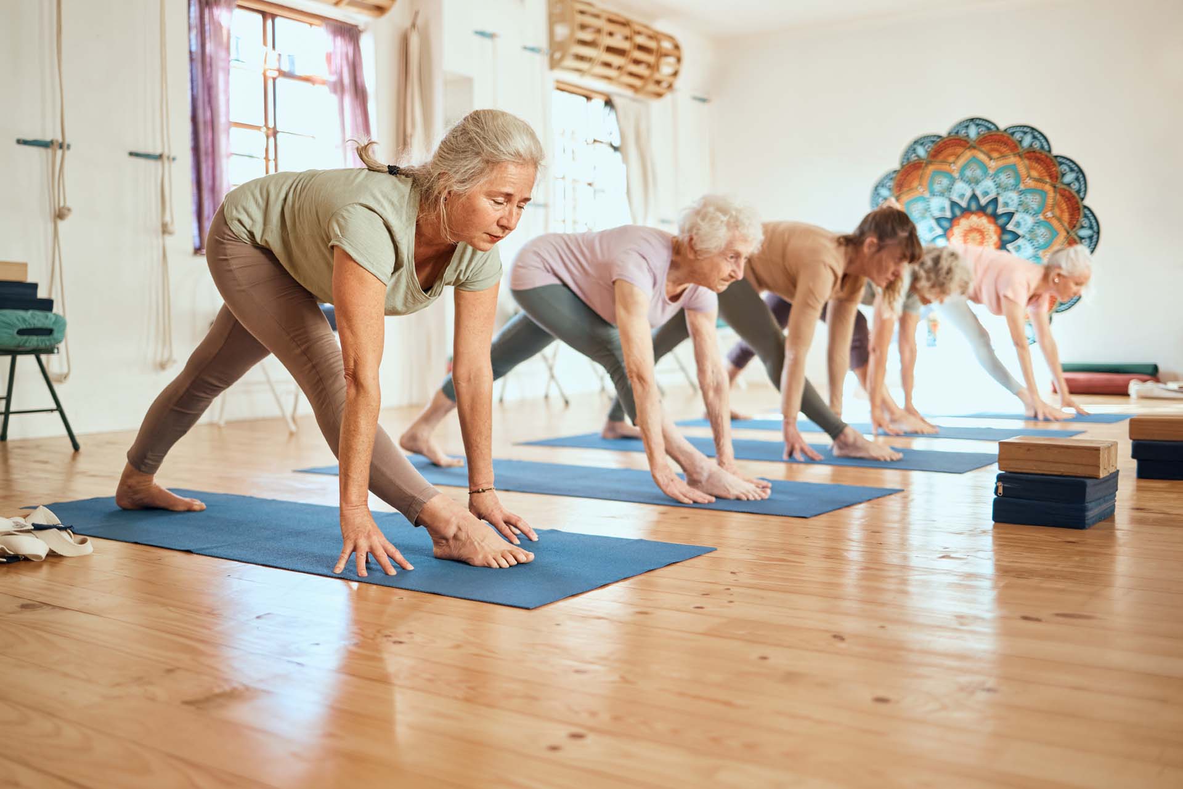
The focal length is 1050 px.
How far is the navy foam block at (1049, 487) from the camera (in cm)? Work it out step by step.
Opposite edges: (994, 488), (1117, 487)
True span across the view ≈ 30.6 cm
Span in pixels = √((1117 − 994)² + (488 − 487)²) = 123 px
Distance from the camera = focal length × true span ÷ span in pixels = 1050 × 30.6 ÷ 123 = 261.2 cm
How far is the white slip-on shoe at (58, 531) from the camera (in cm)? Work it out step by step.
Opposite edges: (30, 511), (89, 554)
True span across the view ≈ 16.1 cm
Span in pixels = √((89 − 30)² + (554 − 511)²) = 73 px
Distance from the camera = focal length × true span ÷ span in pixels = 1050 × 16.1 ÷ 73 = 231.6 cm
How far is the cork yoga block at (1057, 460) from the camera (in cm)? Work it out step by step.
Opposite edges: (998, 453), (1117, 460)
True span across the view ≈ 29.9 cm
Span in pixels = √((1117 − 998)² + (460 − 453)²) = 119 px
Distance from the camera = focal length × true span ÷ span in pixels = 1050 × 29.9 ÷ 119 = 263.8 cm
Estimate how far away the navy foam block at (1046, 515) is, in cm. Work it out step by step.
Opposite edges: (992, 512), (1114, 512)
True span across the view ≈ 30.4 cm
Span in pixels = 1114 − 992 = 122 px
Distance from the camera = focal length × true span ÷ span in pixels = 1050 × 30.4 ÷ 122 = 261.6 cm
